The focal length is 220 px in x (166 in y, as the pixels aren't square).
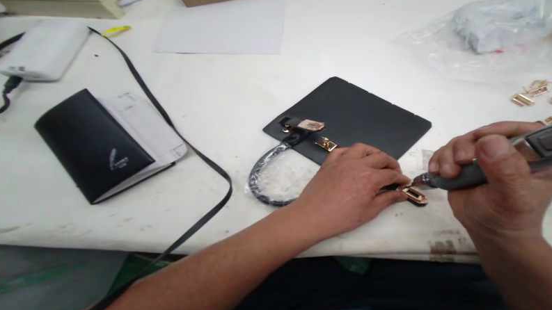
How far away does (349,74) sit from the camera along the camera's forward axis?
33.2 cm

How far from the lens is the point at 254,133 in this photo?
0.34 meters

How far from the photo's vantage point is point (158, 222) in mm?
318

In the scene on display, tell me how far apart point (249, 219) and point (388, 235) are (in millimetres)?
169

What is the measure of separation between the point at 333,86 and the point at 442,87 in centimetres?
17.8

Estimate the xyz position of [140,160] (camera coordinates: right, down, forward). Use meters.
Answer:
(-0.152, 0.006, 0.318)

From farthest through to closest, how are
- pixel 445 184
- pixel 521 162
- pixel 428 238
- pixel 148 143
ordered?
1. pixel 148 143
2. pixel 428 238
3. pixel 445 184
4. pixel 521 162

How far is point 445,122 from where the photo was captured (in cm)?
26.2

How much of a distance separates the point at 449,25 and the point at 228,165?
0.49m

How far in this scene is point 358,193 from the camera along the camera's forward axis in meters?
0.20

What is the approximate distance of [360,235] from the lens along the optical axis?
0.803ft

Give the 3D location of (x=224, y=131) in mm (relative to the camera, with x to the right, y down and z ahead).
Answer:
(-70, -48, 350)

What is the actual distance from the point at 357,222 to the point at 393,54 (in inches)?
14.12

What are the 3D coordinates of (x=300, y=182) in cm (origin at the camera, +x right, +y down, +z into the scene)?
(3.3, 4.7, 29.0)

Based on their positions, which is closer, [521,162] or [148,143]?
[521,162]

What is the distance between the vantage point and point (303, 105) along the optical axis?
1.096 feet

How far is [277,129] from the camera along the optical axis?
32.3 cm

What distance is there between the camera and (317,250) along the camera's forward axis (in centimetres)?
24.9

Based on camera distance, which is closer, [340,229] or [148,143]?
[340,229]

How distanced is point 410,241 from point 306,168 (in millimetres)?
171

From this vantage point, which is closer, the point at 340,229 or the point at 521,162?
the point at 521,162

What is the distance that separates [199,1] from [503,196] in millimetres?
629

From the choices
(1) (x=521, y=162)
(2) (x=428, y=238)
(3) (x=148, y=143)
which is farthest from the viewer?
(3) (x=148, y=143)
